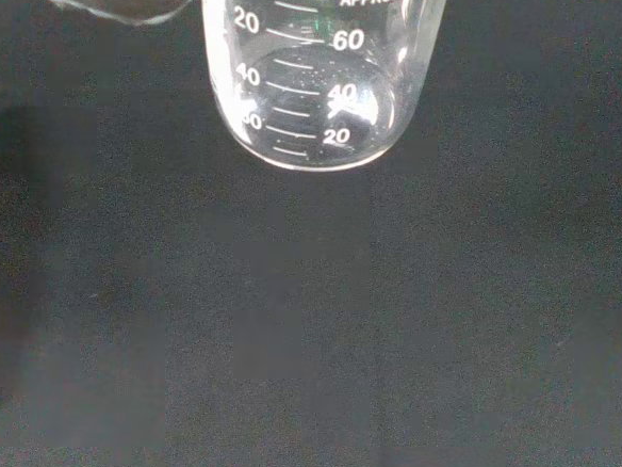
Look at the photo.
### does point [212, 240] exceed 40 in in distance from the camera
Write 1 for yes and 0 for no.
0

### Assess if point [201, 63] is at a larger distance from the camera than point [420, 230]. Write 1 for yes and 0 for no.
1

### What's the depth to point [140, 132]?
19.7 in

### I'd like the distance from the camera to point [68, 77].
20.7 in

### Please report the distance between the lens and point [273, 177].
18.9 in

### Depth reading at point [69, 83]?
20.6 in

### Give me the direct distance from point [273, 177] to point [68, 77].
7.6 in

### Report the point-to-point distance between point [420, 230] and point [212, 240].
5.7 in

